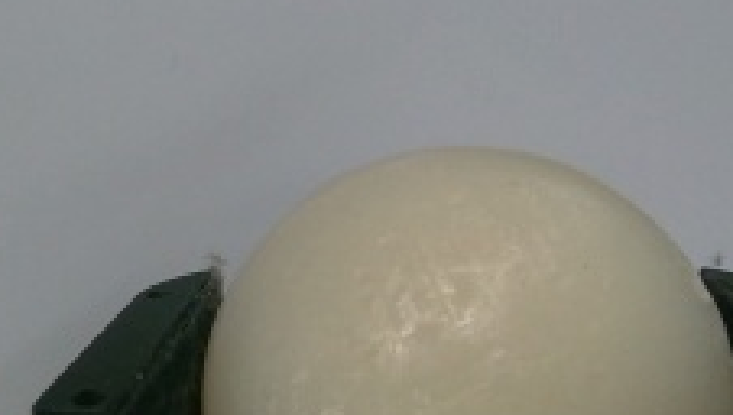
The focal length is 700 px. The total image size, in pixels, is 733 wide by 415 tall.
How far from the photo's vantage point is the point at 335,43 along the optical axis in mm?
247

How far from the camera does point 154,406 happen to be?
0.072 meters

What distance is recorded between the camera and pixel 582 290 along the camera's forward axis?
75 mm

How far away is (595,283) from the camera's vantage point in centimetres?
7.6

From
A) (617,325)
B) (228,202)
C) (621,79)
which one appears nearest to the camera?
(617,325)

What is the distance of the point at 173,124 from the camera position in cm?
22.7

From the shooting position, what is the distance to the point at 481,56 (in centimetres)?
24.3

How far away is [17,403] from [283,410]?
13.5cm

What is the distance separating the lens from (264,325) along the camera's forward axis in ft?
0.261

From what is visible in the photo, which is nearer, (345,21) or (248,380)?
(248,380)

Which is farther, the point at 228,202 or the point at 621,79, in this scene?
the point at 621,79

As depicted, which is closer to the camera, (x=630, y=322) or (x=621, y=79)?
(x=630, y=322)

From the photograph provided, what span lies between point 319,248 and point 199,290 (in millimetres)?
19

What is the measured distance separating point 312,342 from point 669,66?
207 millimetres

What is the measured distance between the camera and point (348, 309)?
0.076 meters

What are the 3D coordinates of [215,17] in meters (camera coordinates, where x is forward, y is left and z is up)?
(0.254, 0.053, 0.066)

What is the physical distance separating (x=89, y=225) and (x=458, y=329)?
0.532 ft

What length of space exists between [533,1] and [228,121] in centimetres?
11.7

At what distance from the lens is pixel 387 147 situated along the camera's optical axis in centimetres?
22.2

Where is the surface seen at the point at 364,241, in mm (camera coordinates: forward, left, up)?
(80, 0, -4)

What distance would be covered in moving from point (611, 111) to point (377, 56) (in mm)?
79

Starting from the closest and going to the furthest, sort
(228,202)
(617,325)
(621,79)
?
1. (617,325)
2. (228,202)
3. (621,79)

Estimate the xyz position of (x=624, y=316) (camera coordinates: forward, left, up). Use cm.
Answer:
(7.5, -2.8, -1.2)
